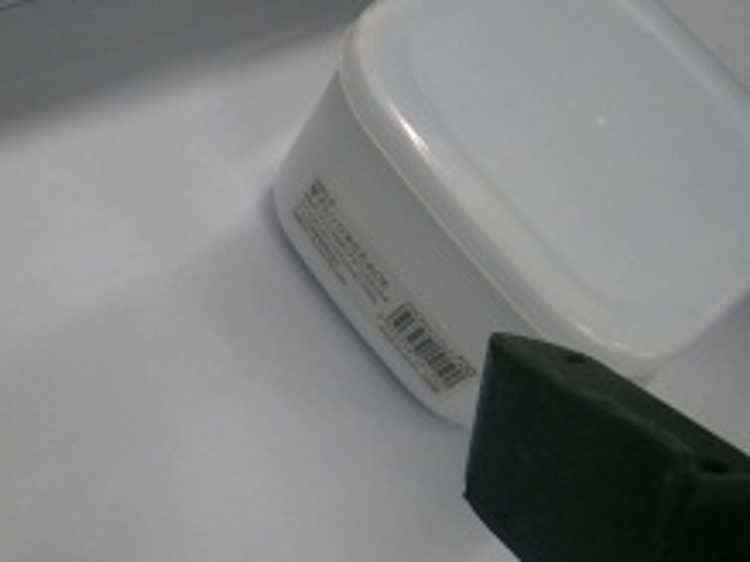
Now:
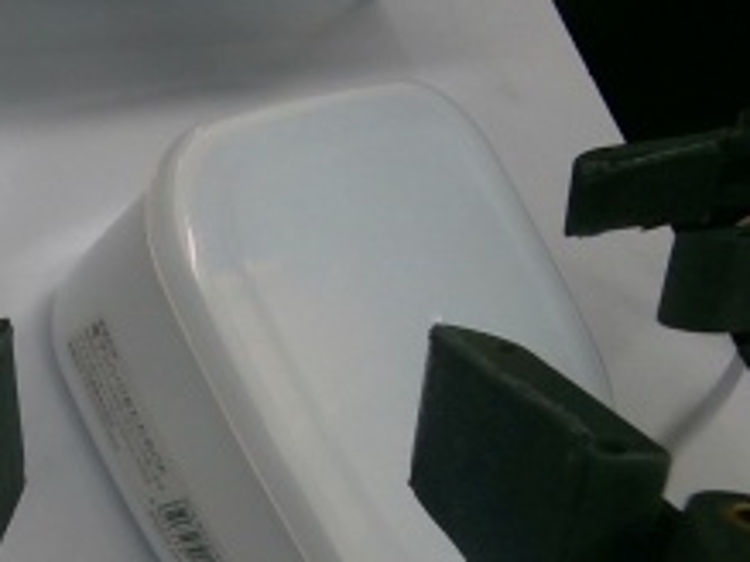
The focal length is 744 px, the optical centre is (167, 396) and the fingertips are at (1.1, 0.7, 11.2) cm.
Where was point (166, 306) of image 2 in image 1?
[371, 143]
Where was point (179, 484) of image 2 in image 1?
[401, 291]
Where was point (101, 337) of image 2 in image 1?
[319, 194]
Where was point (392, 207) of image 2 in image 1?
[550, 40]
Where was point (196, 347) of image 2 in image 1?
[400, 165]
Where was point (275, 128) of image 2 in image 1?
out of view
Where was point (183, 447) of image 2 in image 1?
[401, 258]
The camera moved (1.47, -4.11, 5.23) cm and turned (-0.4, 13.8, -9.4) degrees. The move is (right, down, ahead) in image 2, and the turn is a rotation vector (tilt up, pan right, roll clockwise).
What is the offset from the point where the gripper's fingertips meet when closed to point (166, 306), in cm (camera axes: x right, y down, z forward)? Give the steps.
Match in image 1: (371, 143)
Lens distortion: small
With the camera's turn undone = (371, 143) rotated by (0.4, -13.8, 9.4) degrees = (225, 169)
Parallax in y = 169 - 306 = -137 px
Pixels from centre = 169 - 396 = -227 px
Depth = (focal length * move down - pixels from centre * move ahead) / parallax = (744 * (-4.11) - (-227) * 5.23) / (-137) = (-3057.84 - (-1187.21)) / (-137) = -1870.63 / (-137) = 13.7 cm
Right of the camera = (x - centre x) * depth / focal length = (166 - 167) * 13.7 / 744 = 0.0 cm
Down from the camera = (y - centre y) * depth / focal length = (306 - 396) * 13.7 / 744 = -1.7 cm
From the fingertips = (right, down, depth) - fingertips = (0.0, -1.7, 13.7) - (1.1, 0.7, 11.2) = (-1.1, -2.4, 2.5) cm
Between the fingers? no
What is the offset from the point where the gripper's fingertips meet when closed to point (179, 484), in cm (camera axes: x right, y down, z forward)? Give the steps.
Match in image 1: (401, 291)
Lens distortion: small
With the camera's turn undone = (401, 291) rotated by (0.4, -13.8, 9.4) degrees = (229, 314)
Parallax in y = 314 - 484 = -170 px
Pixels from centre = 314 - 396 = -82 px
Depth = (focal length * move down - pixels from centre * move ahead) / parallax = (744 * (-4.11) - (-82) * 5.23) / (-170) = (-3057.84 - (-428.86)) / (-170) = -2628.98 / (-170) = 15.5 cm
Right of the camera = (x - centre x) * depth / focal length = (179 - 167) * 15.5 / 744 = 0.2 cm
Down from the camera = (y - centre y) * depth / focal length = (484 - 396) * 15.5 / 744 = 1.8 cm
From the fingertips = (right, down, depth) - fingertips = (0.2, 1.8, 15.5) - (1.1, 0.7, 11.2) = (-0.9, 1.1, 4.3) cm
Between the fingers? no
